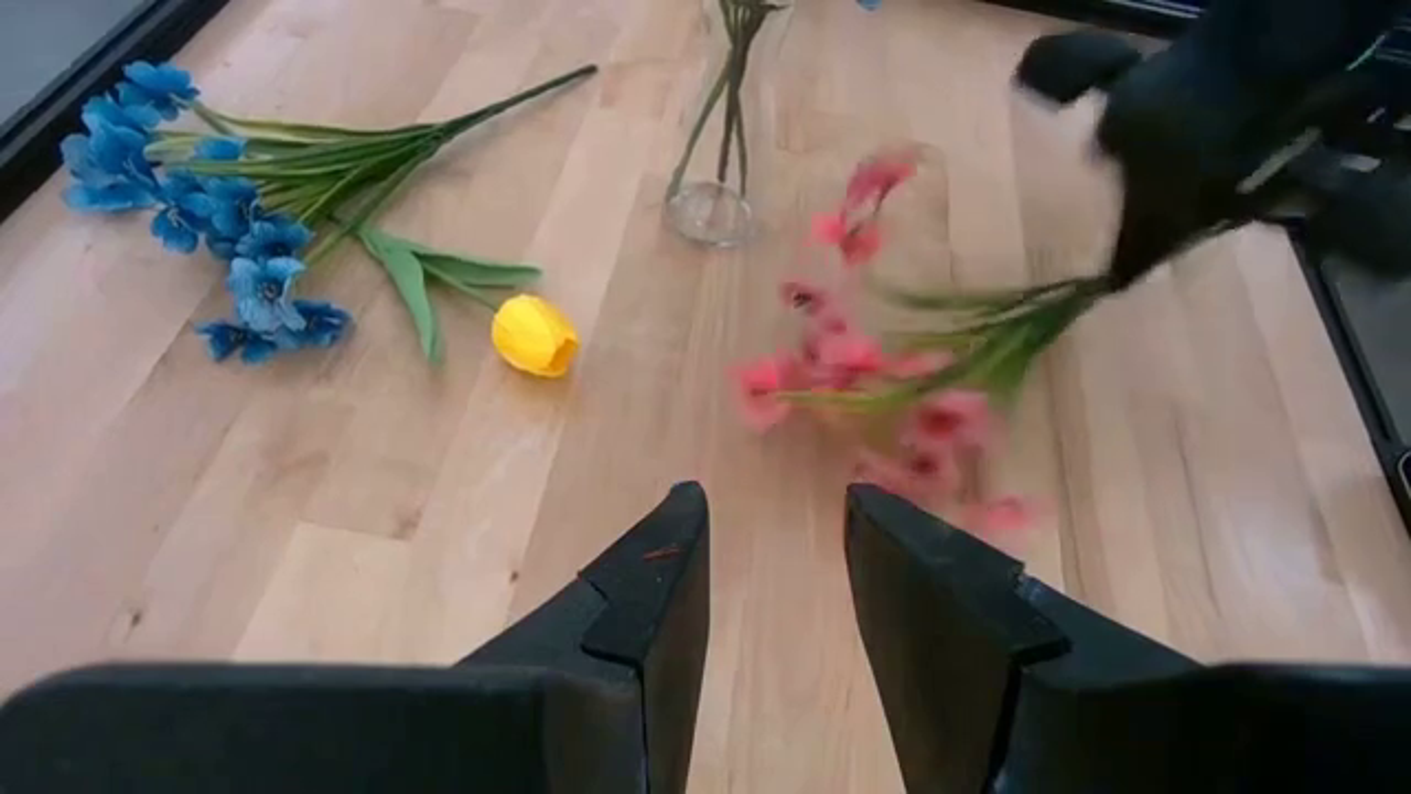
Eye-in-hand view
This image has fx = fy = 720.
Distance of the blue sprig at 221,221 from the lens (cm)? A rough figure will do.
Answer: about 33 centimeters
What does the yellow bud at 532,334 measure across (cm)? A rough figure will do.
Answer: about 4 centimeters
what is distance of the yellow bud at 532,334 to the camera
(Unit: cm) A rough figure will do.
Answer: about 32 centimeters
Estimate how far the blue sprig at 221,221 lies from the yellow bud at 532,334 in the physical scene. (Unit: cm) A rough figure will do.
Answer: about 16 centimeters
